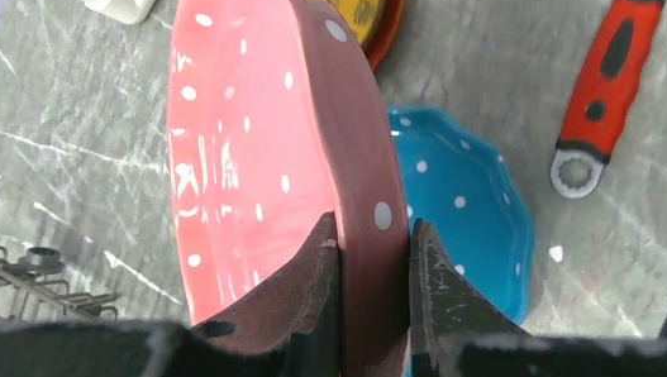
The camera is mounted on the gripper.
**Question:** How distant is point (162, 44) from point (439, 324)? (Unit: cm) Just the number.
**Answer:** 49

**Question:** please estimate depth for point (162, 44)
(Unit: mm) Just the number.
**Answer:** 517

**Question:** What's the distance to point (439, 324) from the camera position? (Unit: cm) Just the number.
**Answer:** 8

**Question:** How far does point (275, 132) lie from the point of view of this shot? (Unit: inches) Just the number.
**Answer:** 9

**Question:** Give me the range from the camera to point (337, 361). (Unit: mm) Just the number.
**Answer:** 102

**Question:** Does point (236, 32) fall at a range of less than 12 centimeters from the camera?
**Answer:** no

